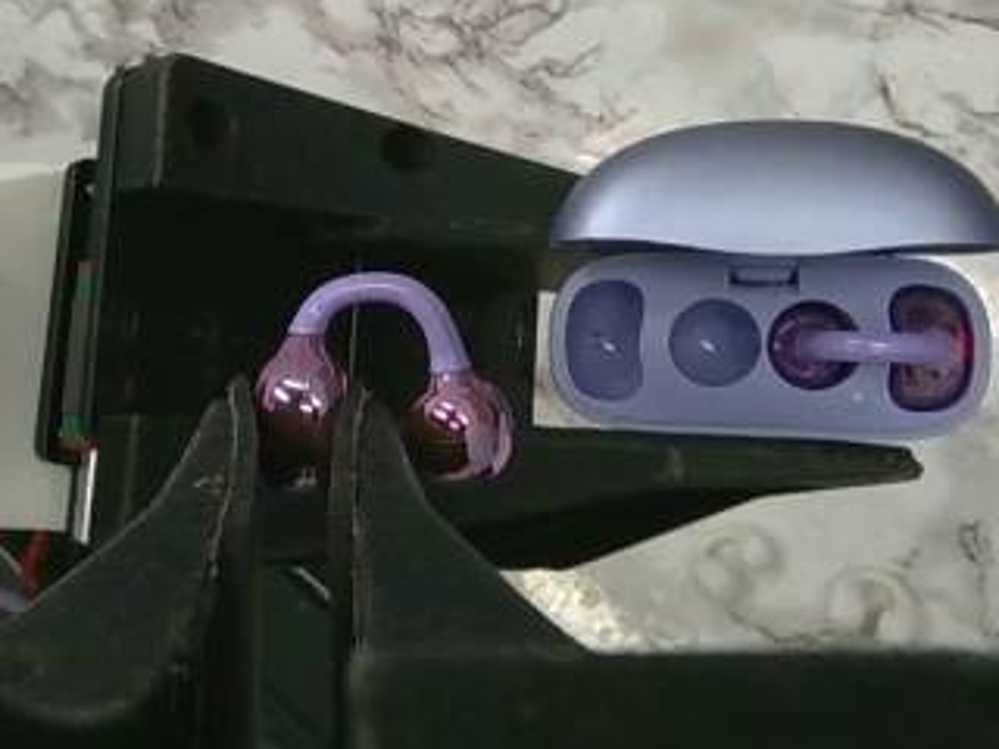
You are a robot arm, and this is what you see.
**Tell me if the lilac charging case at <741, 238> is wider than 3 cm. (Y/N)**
Y

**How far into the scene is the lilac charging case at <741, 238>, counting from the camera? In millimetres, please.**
The lilac charging case at <741, 238> sits about 159 mm away.

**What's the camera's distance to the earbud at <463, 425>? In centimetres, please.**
It's 14.1 cm away.

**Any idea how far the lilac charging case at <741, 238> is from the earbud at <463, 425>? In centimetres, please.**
I get 4.7 cm.

